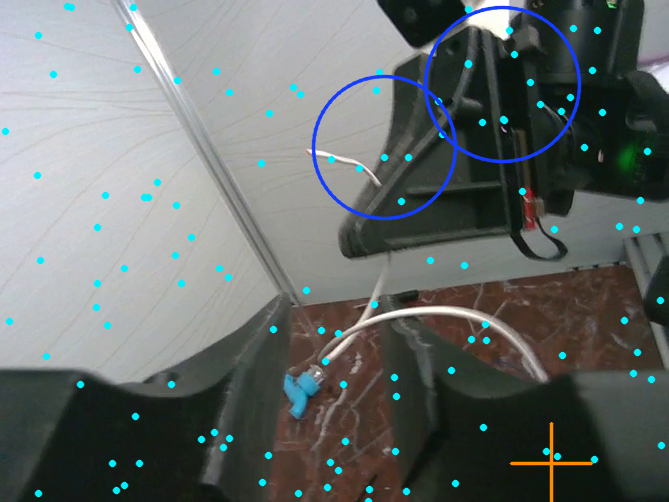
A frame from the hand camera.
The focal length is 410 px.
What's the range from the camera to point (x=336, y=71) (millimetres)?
709 millimetres
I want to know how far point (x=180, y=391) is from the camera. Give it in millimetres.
64 millimetres
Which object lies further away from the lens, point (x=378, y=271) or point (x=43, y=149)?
point (x=378, y=271)
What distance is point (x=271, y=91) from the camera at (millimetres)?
776 millimetres
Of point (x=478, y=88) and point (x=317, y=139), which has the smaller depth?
point (x=478, y=88)
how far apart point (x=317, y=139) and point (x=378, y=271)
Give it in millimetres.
316 millimetres
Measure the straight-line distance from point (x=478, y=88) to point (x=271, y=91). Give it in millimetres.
653 millimetres
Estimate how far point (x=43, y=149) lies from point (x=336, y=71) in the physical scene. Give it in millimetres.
484 millimetres
